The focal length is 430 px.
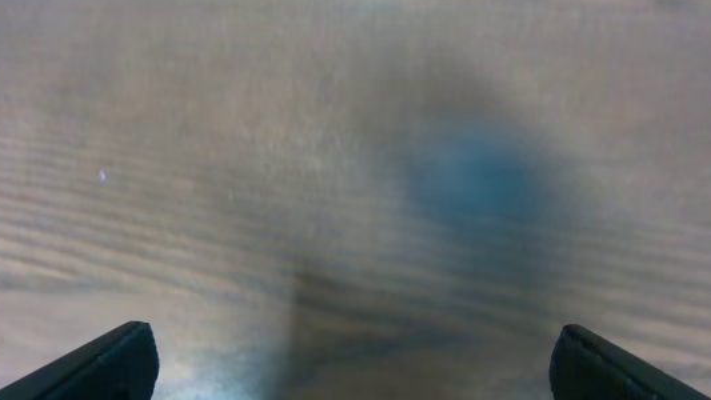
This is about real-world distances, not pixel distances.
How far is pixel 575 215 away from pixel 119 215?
7.95 inches

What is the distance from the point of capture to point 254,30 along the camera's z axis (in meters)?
0.23

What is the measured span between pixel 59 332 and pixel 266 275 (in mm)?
87

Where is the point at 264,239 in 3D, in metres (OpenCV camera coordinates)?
(-0.039, 0.017, 0.187)

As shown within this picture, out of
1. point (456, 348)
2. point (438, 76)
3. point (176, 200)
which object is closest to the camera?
point (456, 348)

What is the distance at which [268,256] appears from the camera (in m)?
0.18

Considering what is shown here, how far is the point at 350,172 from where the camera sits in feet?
0.65

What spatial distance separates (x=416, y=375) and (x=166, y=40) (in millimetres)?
206

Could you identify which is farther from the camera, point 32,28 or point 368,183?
point 32,28

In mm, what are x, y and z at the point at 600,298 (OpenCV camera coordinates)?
(99, 40, 176)

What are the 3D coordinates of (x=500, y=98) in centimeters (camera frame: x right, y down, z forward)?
(7.1, -5.0, 21.1)

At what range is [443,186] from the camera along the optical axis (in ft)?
0.64

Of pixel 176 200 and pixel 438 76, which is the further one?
pixel 438 76

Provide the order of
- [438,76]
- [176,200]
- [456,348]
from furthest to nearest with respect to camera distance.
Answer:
1. [438,76]
2. [176,200]
3. [456,348]

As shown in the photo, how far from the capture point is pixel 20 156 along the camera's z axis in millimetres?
204

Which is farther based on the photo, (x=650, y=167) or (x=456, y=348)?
(x=650, y=167)

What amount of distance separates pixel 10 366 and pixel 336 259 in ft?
0.45

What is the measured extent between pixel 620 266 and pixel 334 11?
0.18 metres

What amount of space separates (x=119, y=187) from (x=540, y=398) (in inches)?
7.82

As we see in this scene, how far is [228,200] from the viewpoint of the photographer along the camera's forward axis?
19.4 cm

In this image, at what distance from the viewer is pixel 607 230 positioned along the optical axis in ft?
0.61

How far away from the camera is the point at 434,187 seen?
195 mm

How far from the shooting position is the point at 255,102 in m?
0.21
